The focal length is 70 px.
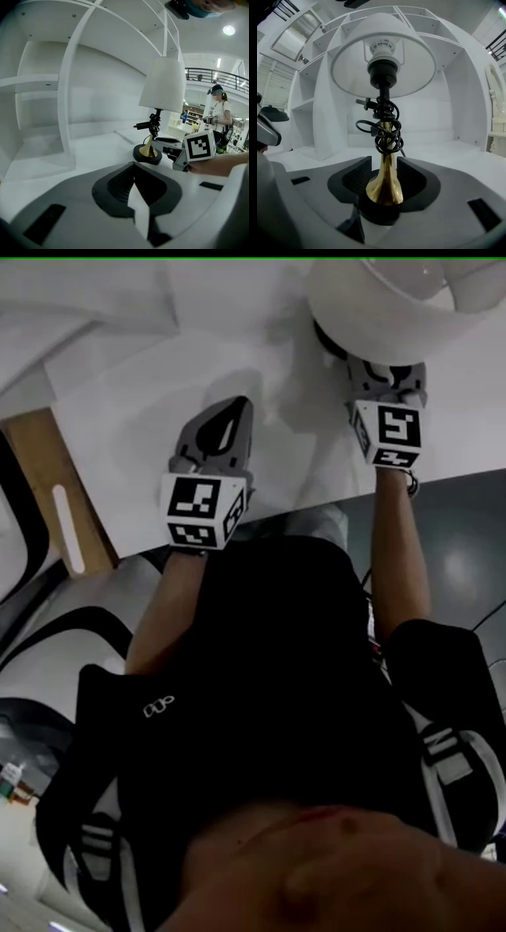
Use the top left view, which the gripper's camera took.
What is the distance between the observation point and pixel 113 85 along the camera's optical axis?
46.9 cm

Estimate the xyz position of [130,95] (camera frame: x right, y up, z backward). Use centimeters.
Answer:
(4.2, 23.7, -57.6)

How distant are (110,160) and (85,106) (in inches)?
12.92

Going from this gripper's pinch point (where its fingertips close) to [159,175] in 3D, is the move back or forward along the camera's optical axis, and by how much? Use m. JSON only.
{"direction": "back", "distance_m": 0.048}

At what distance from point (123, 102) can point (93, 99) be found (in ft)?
0.721

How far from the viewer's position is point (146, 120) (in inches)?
31.65

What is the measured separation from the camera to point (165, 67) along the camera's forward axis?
0.544 feet

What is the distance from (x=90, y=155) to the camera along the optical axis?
292 millimetres

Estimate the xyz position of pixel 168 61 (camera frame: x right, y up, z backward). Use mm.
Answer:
(126, 194, -158)

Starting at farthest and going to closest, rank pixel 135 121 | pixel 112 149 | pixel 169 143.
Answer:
pixel 135 121 > pixel 112 149 > pixel 169 143

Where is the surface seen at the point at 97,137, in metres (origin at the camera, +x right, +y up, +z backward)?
(-0.170, -0.080, -0.450)

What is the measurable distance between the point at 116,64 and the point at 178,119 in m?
1.483

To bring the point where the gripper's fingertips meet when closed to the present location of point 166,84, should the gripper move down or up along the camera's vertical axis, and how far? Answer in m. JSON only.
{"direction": "up", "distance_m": 0.170}

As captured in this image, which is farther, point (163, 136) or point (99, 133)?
point (163, 136)

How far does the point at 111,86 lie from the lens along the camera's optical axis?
46.3 centimetres

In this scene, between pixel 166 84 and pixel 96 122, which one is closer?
pixel 166 84

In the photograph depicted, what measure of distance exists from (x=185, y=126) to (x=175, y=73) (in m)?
1.581

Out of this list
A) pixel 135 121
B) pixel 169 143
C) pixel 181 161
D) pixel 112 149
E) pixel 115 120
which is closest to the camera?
pixel 181 161

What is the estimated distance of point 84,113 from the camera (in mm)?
415

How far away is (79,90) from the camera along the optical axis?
1.176 ft

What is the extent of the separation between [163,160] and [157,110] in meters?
0.235

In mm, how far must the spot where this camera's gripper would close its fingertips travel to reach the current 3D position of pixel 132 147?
284

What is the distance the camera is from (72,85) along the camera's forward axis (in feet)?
1.070

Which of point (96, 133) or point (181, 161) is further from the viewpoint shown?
point (96, 133)

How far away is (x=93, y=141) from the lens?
0.396 m

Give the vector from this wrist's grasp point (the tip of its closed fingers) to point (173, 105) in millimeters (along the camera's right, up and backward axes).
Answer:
(116, 108, -69)

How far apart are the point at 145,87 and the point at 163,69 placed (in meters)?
0.079
